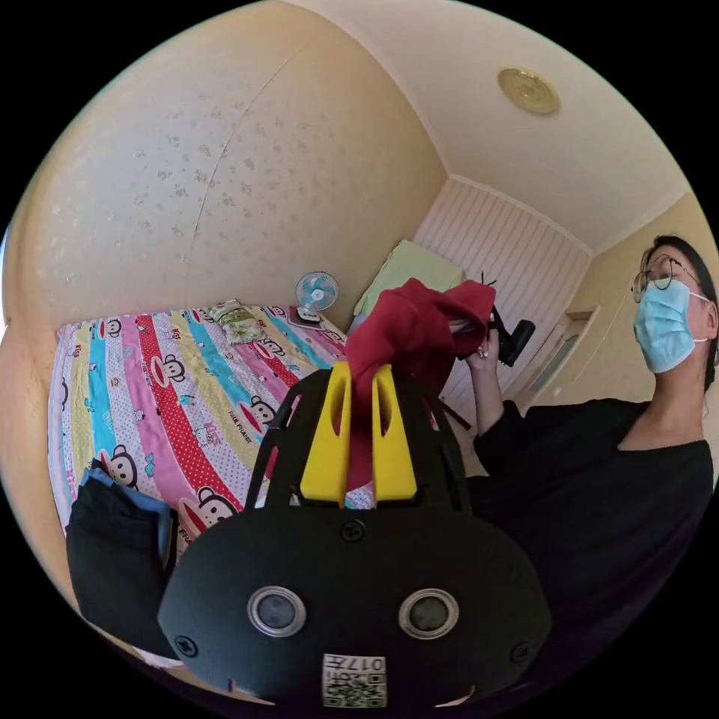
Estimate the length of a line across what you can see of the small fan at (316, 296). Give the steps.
Real span: about 33.9 cm
Edges: (297, 282), (329, 306)
Apparent span = sqrt((329 - 297)^2 + (306 - 282)^2) = 40 px
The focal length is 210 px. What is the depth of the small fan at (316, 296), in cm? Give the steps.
Distance = focal length * real span / apparent span = 210 * 33.9 / 40 = 178.0 cm
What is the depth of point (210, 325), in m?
1.115
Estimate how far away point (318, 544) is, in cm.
4.3
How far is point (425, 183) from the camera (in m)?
2.044
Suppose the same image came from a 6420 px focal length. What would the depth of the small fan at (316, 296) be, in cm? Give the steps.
Distance = focal length * real span / apparent span = 6420 * 33.9 / 40 = 5440.9 cm
